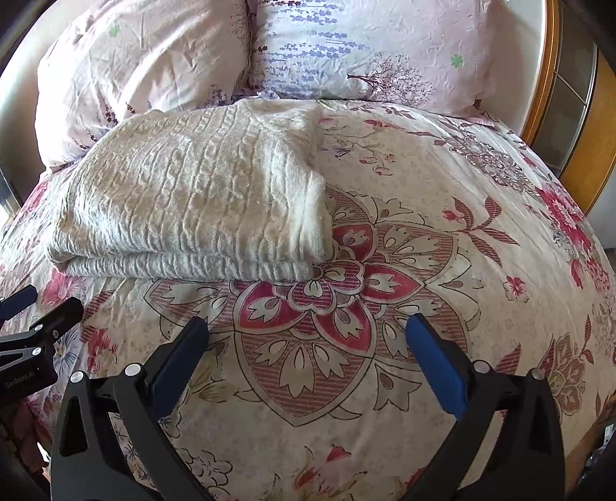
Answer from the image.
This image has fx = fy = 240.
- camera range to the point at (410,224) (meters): 0.150
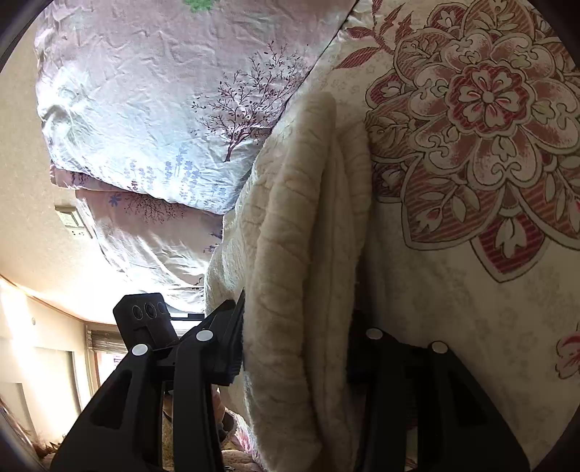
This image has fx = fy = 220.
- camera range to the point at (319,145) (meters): 0.086
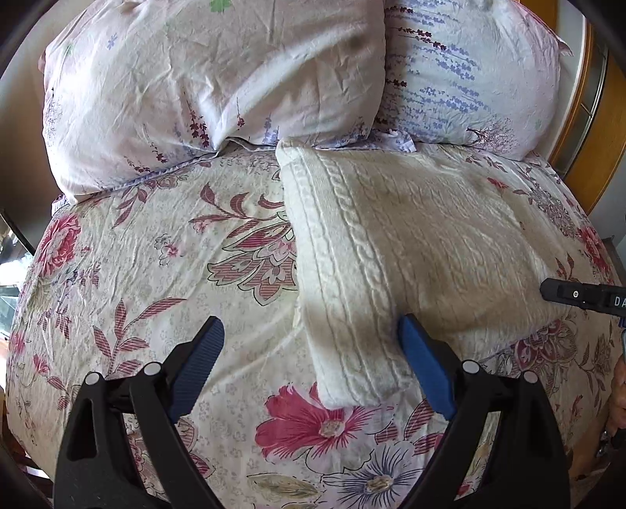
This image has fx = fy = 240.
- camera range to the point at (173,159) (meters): 0.247
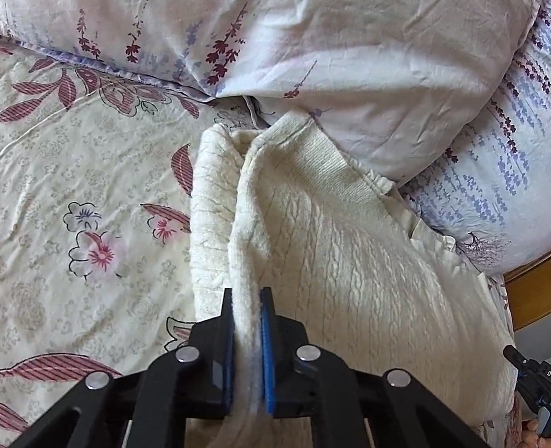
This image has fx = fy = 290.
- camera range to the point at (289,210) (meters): 0.170
